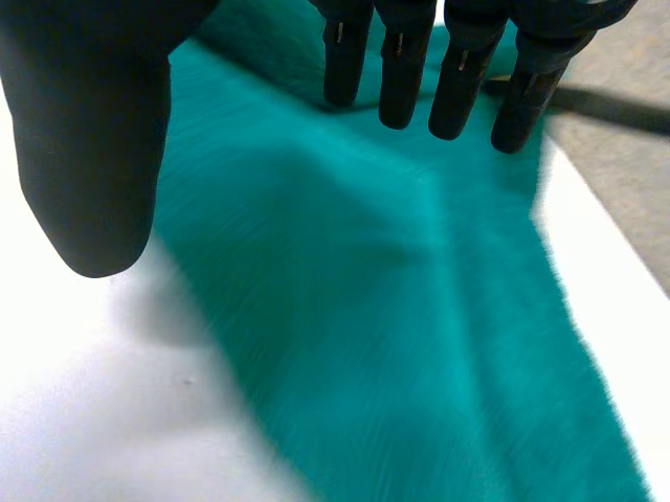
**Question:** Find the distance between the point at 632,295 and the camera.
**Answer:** 17.5in

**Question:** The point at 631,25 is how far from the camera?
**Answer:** 23.1in

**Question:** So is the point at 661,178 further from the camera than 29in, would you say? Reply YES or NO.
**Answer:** NO

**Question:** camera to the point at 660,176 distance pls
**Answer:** 20.9in

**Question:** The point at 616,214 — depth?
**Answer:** 22.4in

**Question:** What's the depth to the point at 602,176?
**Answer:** 23.2in

